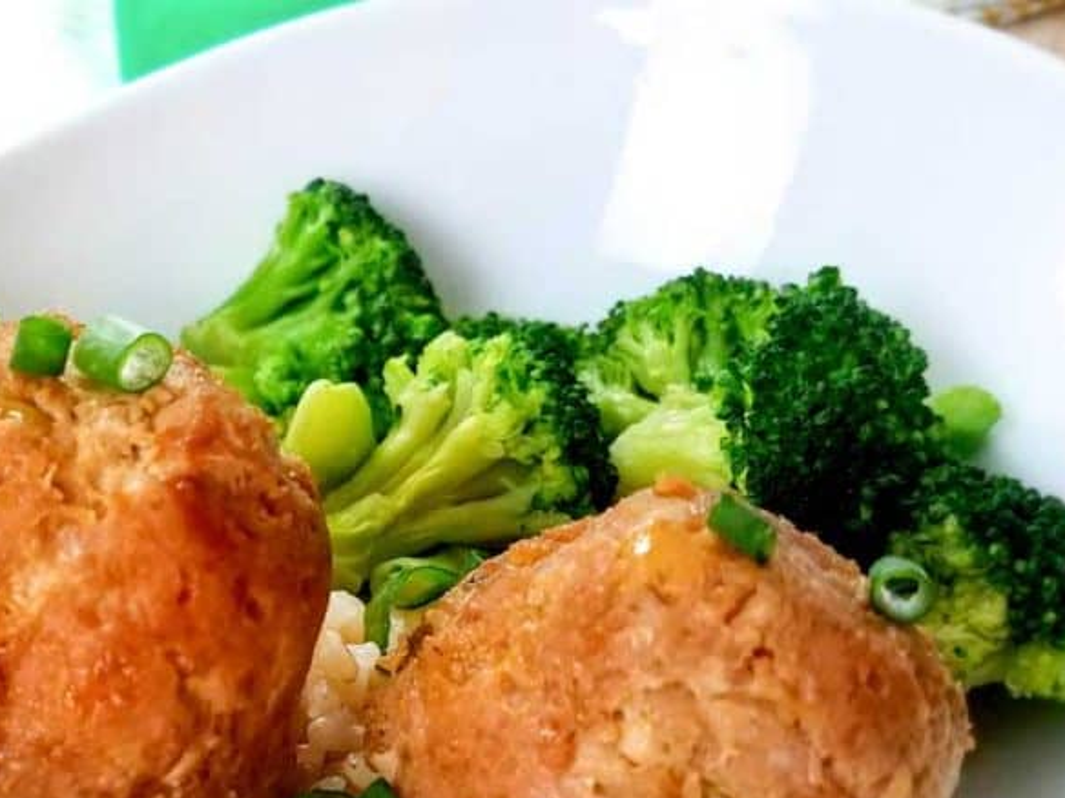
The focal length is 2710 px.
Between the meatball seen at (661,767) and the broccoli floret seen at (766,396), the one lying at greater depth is the broccoli floret.
